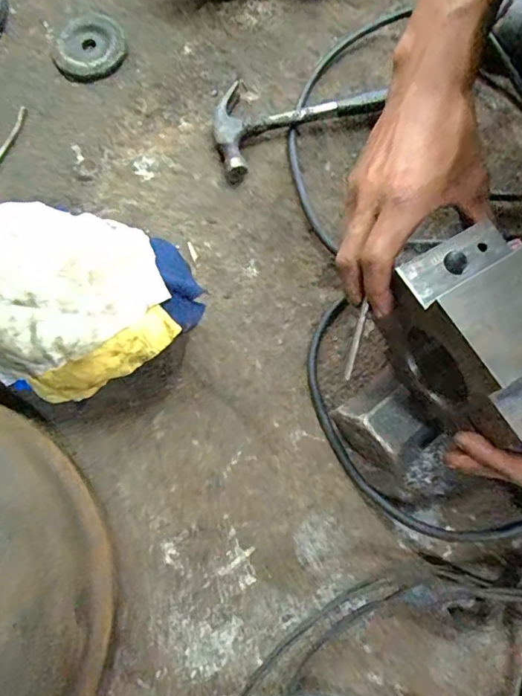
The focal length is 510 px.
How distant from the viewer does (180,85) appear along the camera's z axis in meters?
0.57

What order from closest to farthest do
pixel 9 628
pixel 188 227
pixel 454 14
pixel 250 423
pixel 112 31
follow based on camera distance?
pixel 9 628 < pixel 454 14 < pixel 250 423 < pixel 188 227 < pixel 112 31

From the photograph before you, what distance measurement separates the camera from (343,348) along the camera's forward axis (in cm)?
48.7

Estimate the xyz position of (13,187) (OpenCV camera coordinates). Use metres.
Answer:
(-0.252, -0.163, 0.517)

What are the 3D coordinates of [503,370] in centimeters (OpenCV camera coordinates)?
(13.6, 1.3, 28.6)

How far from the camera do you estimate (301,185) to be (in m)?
0.52

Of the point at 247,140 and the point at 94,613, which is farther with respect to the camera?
the point at 247,140

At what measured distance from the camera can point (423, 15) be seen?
1.101 feet

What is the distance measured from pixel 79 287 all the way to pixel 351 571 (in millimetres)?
319

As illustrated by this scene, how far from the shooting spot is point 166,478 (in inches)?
17.39

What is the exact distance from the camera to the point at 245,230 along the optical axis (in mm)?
515

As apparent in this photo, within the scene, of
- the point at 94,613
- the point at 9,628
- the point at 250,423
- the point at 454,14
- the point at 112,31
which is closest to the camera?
the point at 9,628

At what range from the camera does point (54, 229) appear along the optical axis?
15.52 inches

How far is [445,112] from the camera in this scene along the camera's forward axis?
32.4 cm

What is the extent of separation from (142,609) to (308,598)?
139 mm

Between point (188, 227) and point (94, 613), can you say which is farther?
point (188, 227)

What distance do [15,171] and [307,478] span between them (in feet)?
1.40

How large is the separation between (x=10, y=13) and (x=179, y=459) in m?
0.53

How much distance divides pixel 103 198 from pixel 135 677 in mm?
443

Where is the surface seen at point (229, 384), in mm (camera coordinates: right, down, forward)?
(-30, 35, 473)

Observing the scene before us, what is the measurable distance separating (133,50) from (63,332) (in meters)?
0.37

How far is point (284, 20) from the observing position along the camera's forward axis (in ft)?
1.92

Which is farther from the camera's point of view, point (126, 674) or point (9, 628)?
point (126, 674)
